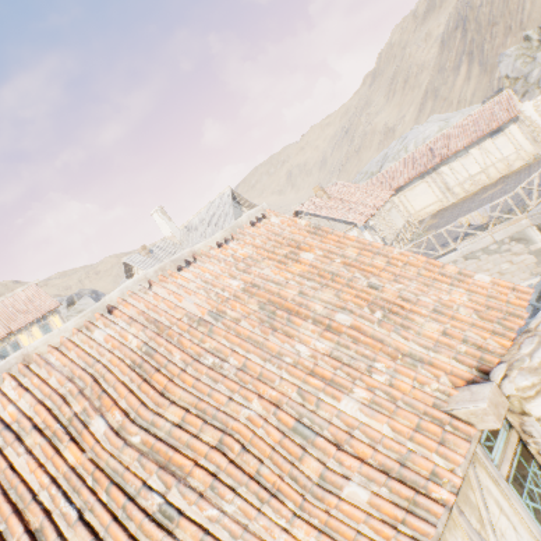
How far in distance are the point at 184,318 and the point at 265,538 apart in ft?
9.10

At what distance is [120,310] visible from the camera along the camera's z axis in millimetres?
5739

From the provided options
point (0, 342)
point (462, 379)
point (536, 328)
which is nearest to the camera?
point (462, 379)

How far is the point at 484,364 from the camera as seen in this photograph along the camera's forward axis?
5269 mm

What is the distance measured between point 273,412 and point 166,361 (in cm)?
132

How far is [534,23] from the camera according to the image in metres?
58.1

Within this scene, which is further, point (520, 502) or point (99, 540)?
point (520, 502)

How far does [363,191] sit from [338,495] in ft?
97.8

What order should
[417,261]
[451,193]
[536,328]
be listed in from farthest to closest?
[451,193] > [417,261] > [536,328]

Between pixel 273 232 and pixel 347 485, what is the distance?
4503mm

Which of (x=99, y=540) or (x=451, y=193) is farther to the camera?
(x=451, y=193)

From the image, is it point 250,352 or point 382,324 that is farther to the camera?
point 382,324

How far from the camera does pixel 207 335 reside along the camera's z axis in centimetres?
542

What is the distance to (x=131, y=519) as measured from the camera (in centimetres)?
357

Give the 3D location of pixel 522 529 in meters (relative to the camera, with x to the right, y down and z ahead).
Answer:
(2.22, 2.32, 4.60)

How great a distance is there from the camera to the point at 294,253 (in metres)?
7.15

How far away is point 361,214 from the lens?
2787cm

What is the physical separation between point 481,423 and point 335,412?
1310mm

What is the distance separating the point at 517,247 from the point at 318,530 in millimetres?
20522

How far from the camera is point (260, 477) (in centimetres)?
400

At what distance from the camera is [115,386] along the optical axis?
15.3ft

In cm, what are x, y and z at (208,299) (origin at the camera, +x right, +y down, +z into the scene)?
(-87, 37, 598)

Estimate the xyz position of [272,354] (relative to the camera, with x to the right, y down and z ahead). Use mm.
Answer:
(-16, 956, 5256)
